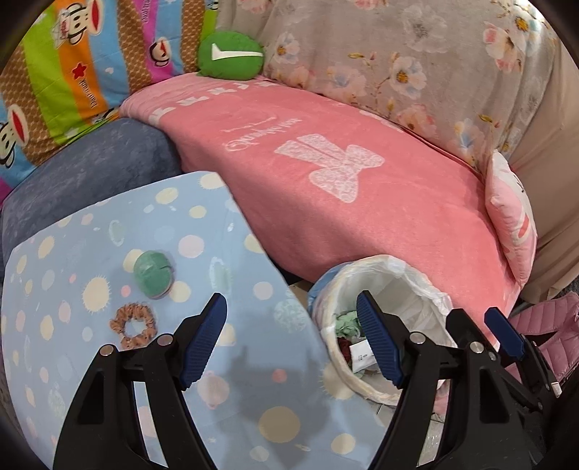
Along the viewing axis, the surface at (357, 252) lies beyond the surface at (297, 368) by 15.5 centimetres.
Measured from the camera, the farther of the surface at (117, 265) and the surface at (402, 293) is the surface at (402, 293).
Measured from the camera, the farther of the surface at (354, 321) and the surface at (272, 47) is the surface at (272, 47).
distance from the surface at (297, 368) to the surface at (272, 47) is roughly 125.3 centimetres
